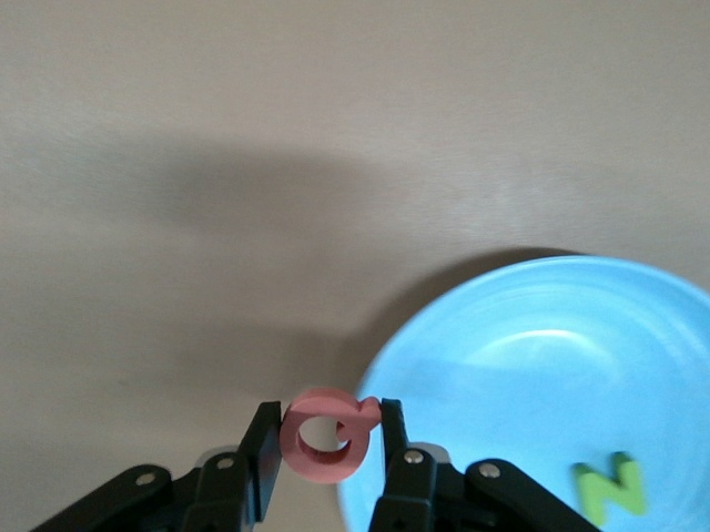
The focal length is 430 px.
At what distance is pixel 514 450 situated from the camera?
21.1cm

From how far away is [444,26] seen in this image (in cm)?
18.6

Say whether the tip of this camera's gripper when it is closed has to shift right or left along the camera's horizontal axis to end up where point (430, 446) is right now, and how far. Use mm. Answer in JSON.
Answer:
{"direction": "right", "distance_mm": 41}

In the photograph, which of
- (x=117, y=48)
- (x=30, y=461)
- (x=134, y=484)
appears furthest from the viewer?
(x=30, y=461)

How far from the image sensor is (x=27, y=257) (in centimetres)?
20.2

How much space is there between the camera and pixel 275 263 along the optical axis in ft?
0.663

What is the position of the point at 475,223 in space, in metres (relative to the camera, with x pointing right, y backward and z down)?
(0.054, -0.199, -0.021)

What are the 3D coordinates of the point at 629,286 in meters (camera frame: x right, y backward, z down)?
(0.119, -0.186, 0.008)

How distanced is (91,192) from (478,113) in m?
0.181

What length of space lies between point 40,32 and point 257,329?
162mm

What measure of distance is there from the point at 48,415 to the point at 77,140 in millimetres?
137

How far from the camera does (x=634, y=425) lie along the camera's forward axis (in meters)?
0.209

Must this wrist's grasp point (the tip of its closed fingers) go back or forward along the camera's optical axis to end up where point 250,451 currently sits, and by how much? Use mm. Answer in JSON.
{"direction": "back", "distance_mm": 41}

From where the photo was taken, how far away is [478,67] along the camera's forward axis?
0.620ft

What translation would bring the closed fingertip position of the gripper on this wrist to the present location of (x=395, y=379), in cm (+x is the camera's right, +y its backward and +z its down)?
(2.8, -3.0, -0.9)

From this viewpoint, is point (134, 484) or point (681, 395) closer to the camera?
point (134, 484)

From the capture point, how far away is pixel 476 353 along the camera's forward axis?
20.2cm

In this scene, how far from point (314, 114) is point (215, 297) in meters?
0.097

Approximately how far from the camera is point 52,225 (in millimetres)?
199

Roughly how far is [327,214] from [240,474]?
11.9 cm

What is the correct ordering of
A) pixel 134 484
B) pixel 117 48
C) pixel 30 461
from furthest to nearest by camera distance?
1. pixel 30 461
2. pixel 117 48
3. pixel 134 484

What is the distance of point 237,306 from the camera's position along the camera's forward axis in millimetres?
205

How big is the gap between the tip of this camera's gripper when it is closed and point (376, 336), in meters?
0.054

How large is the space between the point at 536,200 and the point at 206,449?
202 mm

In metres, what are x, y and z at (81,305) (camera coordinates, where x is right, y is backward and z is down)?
(-0.133, -0.205, 0.018)

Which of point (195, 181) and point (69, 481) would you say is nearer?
point (195, 181)

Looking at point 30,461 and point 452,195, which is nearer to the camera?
point 452,195
